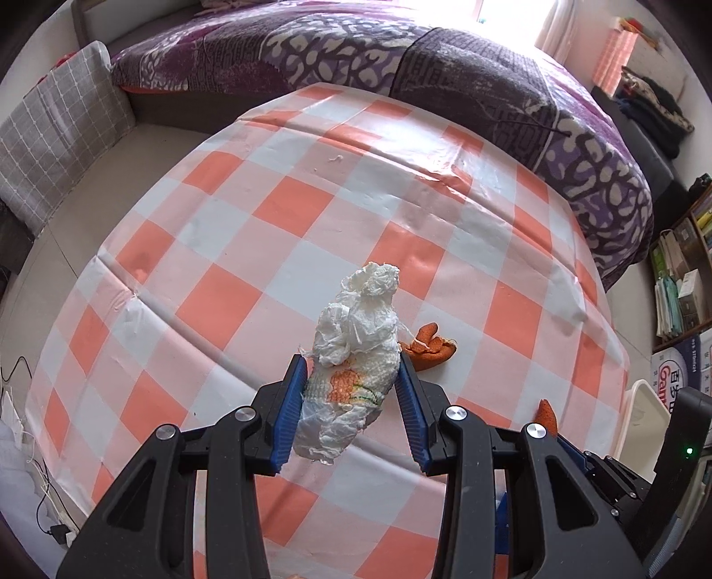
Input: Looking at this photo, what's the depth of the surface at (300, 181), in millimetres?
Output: ~248 millimetres.
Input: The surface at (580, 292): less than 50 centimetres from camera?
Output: Yes.
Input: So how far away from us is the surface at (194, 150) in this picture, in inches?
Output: ~10.8 inches.
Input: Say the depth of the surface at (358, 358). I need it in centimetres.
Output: ~10.2 centimetres.
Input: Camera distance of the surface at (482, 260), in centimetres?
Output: ~22.9 centimetres.
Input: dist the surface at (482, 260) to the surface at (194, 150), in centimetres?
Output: ~35.9 centimetres.
